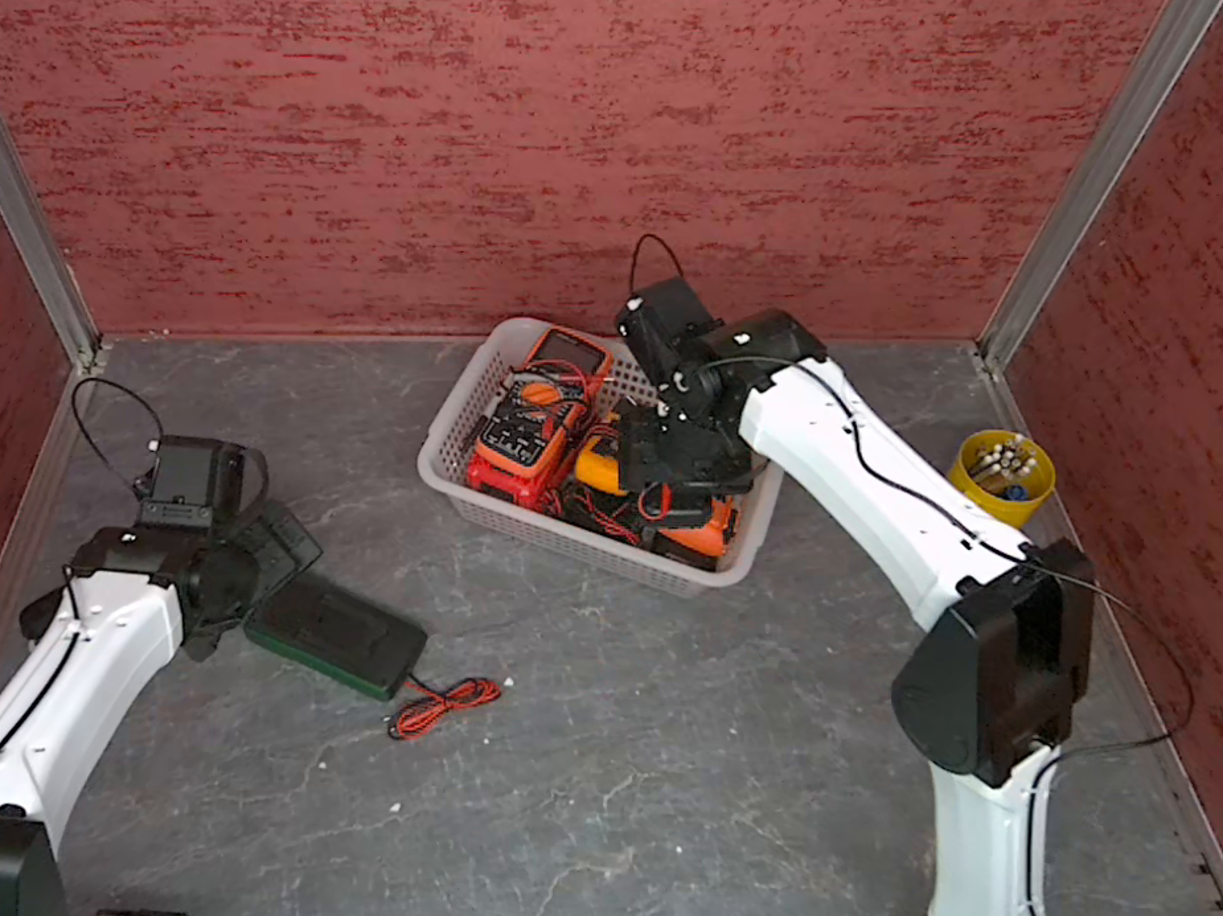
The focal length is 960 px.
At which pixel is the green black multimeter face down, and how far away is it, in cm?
(370, 648), 92.8 cm
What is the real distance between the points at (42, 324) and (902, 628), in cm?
106.3
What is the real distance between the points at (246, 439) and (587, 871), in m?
0.615
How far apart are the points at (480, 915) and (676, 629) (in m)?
0.333
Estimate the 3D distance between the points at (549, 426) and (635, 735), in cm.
31.0
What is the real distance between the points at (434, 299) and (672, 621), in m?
0.507
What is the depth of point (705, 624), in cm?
98.2
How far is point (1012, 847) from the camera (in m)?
0.589
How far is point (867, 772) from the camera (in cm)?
89.1
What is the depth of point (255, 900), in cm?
81.4
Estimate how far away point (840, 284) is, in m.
1.196
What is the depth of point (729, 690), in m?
0.940
